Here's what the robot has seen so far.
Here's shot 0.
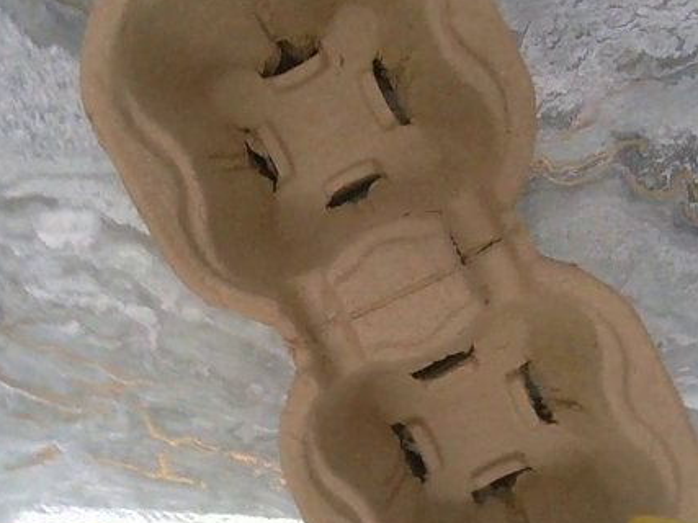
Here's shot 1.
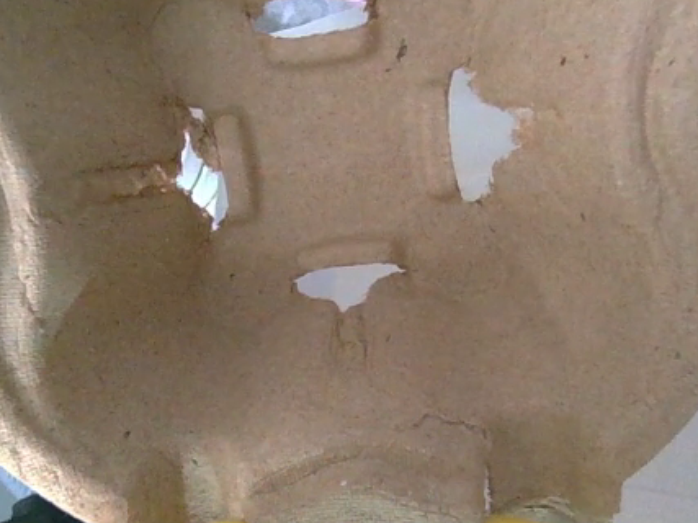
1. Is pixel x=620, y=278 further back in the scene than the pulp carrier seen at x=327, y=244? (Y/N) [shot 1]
N
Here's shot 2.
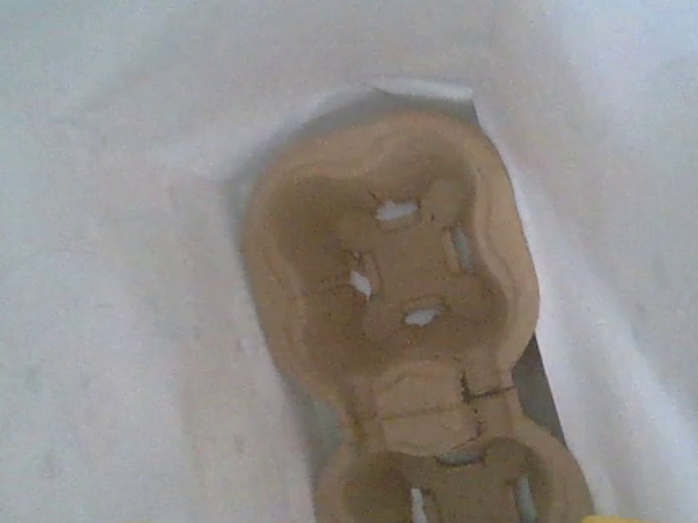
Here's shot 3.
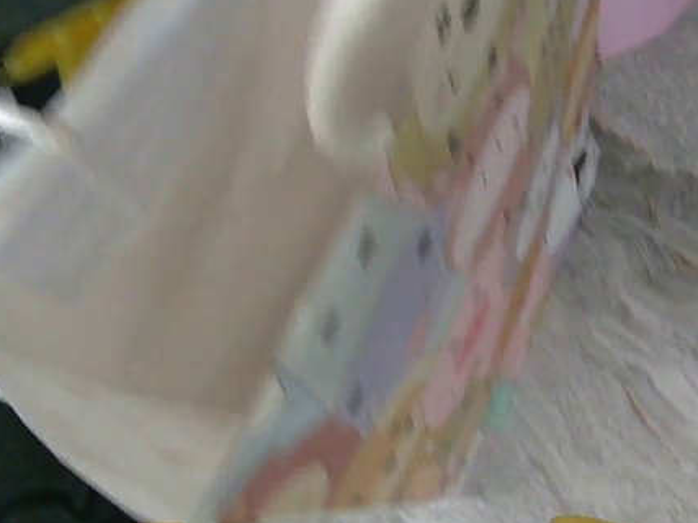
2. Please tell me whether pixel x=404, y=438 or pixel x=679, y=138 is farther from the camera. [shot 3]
pixel x=679, y=138
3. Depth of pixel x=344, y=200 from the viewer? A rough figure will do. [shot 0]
about 21 centimeters
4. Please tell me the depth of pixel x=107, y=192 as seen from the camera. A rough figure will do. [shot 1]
about 9 centimeters
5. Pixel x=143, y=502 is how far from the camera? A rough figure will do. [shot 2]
about 15 centimeters
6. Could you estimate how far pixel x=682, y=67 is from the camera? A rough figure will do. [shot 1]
about 7 centimeters
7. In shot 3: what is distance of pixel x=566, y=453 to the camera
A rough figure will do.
about 32 centimeters
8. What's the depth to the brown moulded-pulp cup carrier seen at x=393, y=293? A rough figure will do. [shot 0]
about 17 centimeters
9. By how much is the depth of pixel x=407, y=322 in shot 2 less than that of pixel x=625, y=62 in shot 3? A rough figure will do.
10 centimeters
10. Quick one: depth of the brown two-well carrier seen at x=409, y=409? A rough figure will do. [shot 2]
about 24 centimeters
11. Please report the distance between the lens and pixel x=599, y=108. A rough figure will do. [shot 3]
about 38 centimeters
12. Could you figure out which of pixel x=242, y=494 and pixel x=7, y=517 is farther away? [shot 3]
pixel x=7, y=517
